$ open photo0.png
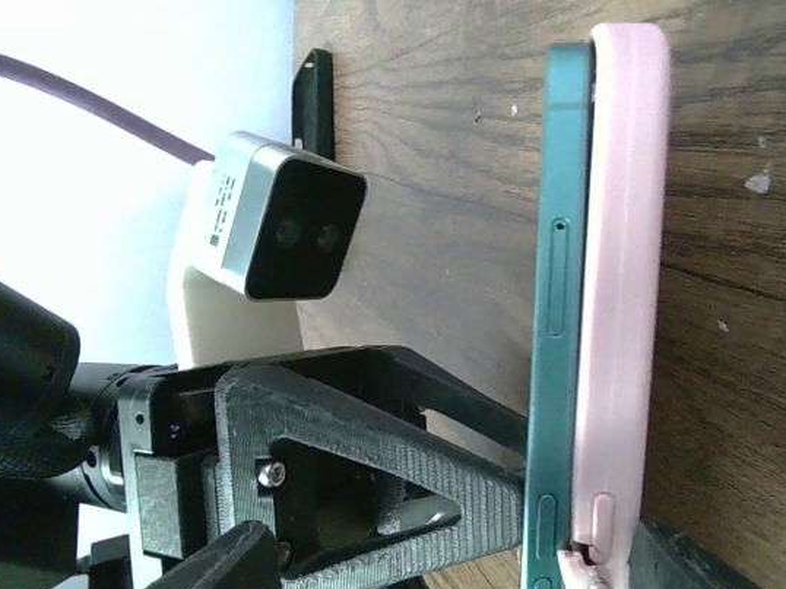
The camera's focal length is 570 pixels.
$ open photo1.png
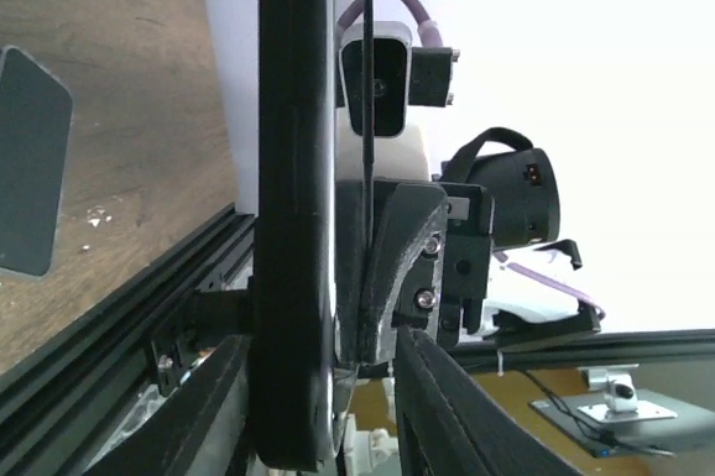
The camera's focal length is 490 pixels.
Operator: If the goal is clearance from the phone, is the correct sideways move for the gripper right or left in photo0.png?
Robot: left
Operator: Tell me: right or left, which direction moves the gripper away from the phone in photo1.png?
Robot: right
